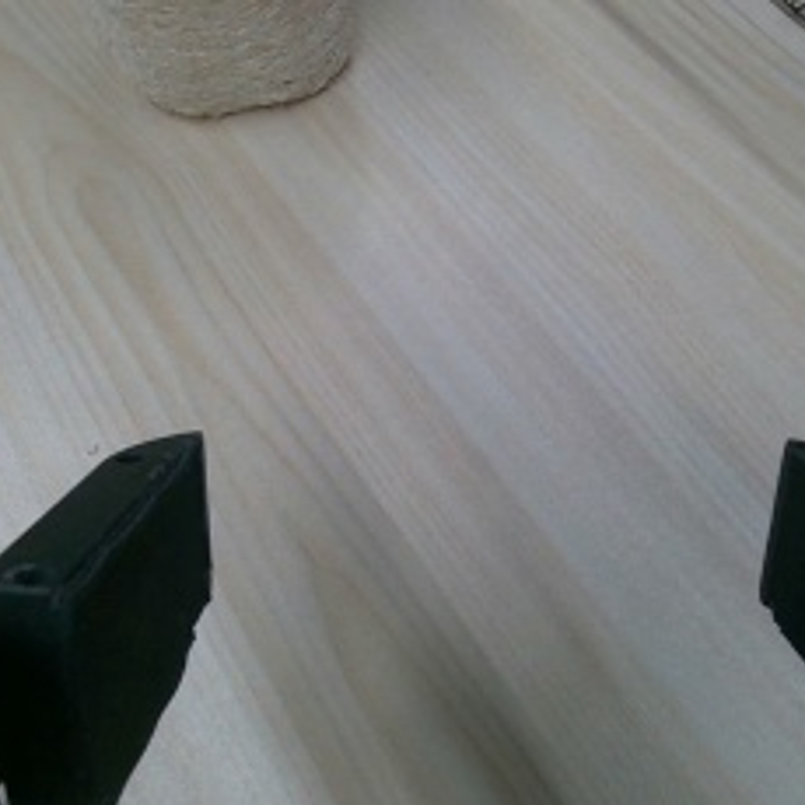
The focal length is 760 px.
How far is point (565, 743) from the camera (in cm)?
13.5
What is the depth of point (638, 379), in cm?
15.9
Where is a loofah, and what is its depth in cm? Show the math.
Location: (225, 57)
Opposite edges: (124, 57), (348, 57)
Size in pixels = 348 − 124 = 224 px
Real size ≈ 5.2 cm
Distance from the camera = focal length × real size ÷ size in pixels = 760 × 5.2 ÷ 224 = 17.6 cm
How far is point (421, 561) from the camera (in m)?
0.147
